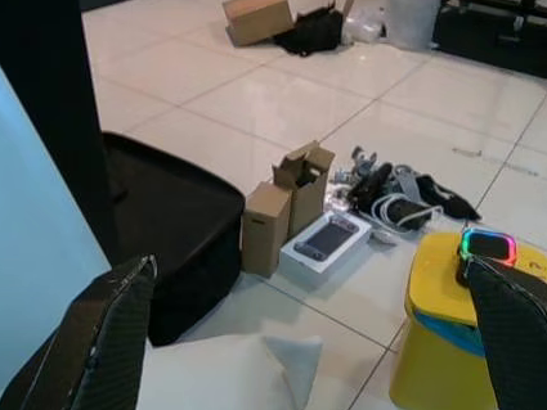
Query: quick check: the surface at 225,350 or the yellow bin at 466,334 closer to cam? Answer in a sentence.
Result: Measured from the camera, the closer of the surface at 225,350 and the yellow bin at 466,334 is the surface at 225,350.
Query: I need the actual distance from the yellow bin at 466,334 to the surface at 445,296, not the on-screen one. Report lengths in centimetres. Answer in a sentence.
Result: The yellow bin at 466,334 and the surface at 445,296 sit about 6.3 cm from each other.
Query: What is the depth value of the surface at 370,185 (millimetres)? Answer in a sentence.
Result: The camera is separated from the surface at 370,185 by 1417 mm.
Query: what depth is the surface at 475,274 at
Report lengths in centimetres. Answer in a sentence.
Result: Relative to the camera, the surface at 475,274 sits at a depth of 11.3 cm.
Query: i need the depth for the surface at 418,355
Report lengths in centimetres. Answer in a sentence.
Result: The z-distance from the camera to the surface at 418,355 is 87.1 cm.
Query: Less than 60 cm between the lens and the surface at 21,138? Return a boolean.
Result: true
